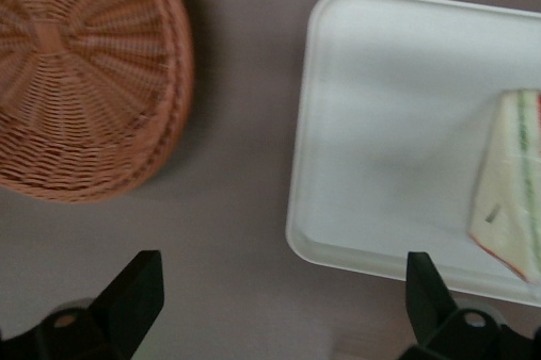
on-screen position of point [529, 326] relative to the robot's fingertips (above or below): Below
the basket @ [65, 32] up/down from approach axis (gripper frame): 9.8 centimeters up
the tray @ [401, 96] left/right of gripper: Right
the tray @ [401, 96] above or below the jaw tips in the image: Above
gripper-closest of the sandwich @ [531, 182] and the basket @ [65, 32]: The sandwich
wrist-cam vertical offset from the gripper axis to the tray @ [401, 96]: 4.3 centimeters up
